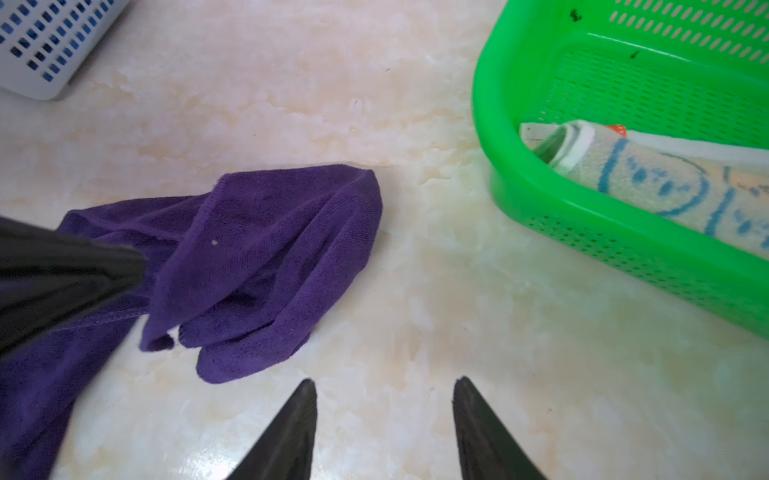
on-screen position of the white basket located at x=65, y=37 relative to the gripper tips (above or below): above
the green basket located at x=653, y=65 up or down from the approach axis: up
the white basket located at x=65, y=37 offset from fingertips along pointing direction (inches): 10.5
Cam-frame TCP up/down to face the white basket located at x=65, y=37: up
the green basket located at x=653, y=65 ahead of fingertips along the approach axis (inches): 8.5
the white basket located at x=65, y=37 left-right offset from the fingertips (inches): left by 12.3
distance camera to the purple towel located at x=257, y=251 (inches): 6.7
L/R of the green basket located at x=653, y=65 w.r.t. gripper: right
